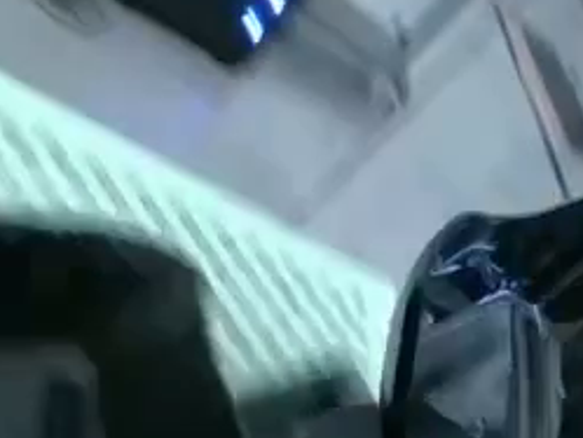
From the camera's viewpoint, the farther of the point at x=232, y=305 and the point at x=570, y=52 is the point at x=570, y=52.
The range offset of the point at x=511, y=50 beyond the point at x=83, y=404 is 14.0 feet.
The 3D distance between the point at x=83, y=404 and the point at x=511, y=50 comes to 15.0 feet.
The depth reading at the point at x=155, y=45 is 7.3 feet.
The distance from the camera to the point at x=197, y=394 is 0.6 feet.
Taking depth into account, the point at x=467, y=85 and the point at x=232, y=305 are 11.6 feet apart.
